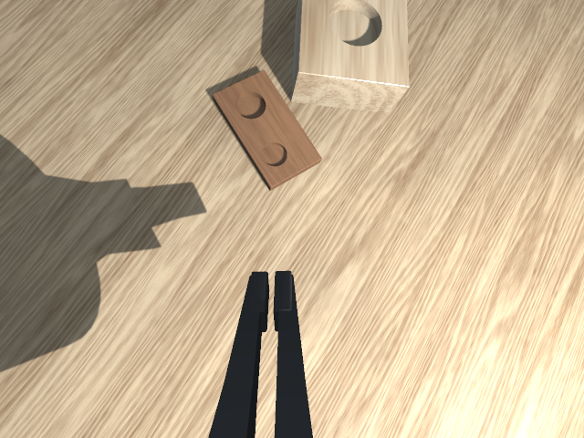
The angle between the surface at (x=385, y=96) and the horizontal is 90 deg.
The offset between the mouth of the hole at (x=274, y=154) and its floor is 0.3 cm.
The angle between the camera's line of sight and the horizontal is 76 deg.
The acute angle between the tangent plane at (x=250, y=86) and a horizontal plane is 0 deg.
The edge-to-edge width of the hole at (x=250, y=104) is 2.2 cm.
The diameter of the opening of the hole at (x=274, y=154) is 1.8 cm.
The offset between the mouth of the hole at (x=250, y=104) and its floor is 0.6 cm.
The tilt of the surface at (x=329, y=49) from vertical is 90 deg.
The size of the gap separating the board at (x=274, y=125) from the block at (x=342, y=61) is 0.7 cm.
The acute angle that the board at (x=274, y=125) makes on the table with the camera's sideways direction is 58 deg.
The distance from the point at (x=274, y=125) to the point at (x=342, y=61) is 6.3 cm.
